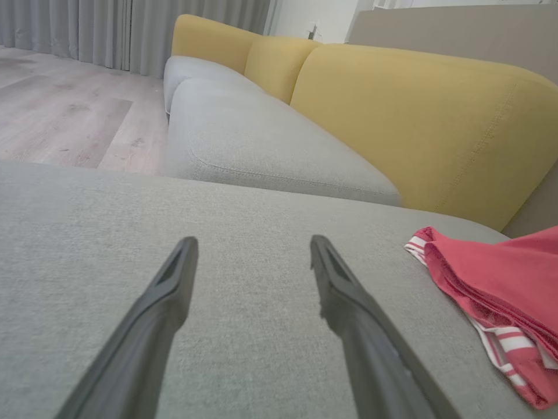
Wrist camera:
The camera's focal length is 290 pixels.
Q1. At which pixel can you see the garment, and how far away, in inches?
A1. (532, 291), 10.2 inches

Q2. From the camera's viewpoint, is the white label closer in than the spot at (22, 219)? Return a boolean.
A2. I can't spot any white label.

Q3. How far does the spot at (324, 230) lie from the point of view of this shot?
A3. ~12.8 inches

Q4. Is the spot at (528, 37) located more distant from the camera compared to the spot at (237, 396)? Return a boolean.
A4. true

